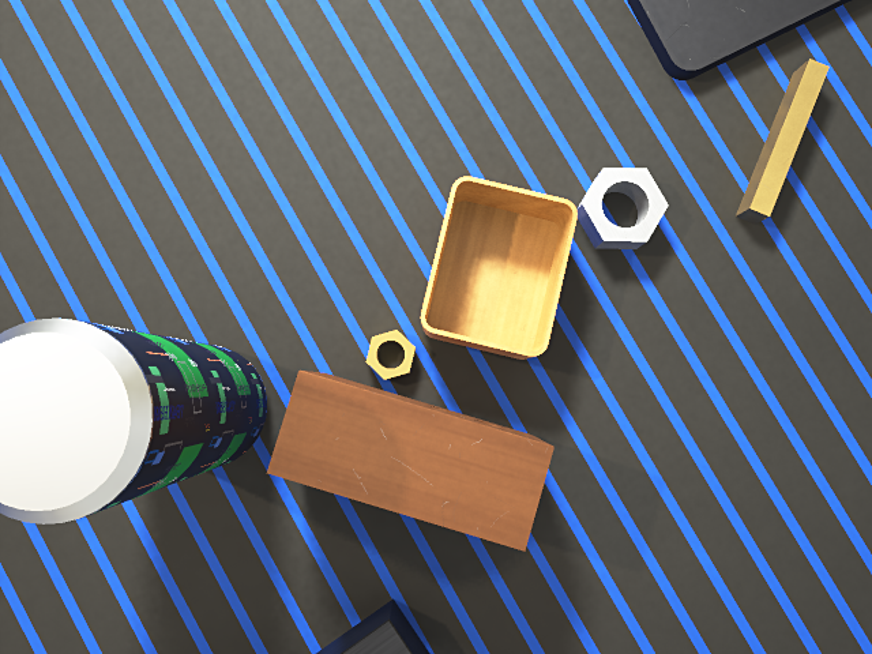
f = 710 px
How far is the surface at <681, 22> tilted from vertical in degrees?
About 90°.
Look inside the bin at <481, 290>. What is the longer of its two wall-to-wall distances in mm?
About 62 mm.
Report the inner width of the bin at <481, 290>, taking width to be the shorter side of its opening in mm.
About 48 mm.
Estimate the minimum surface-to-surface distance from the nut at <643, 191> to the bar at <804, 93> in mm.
About 36 mm.
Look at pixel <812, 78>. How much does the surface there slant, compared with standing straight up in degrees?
About 90°.
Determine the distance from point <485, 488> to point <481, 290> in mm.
About 97 mm.
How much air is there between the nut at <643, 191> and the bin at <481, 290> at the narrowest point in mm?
About 8 mm.
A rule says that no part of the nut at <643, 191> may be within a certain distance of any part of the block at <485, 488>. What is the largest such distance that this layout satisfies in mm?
About 88 mm.
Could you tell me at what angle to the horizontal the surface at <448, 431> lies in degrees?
About 0°.
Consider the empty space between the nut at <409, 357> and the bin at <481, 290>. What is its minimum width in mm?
About 8 mm.
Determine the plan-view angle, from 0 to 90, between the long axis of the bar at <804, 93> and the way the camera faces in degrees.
About 23°.
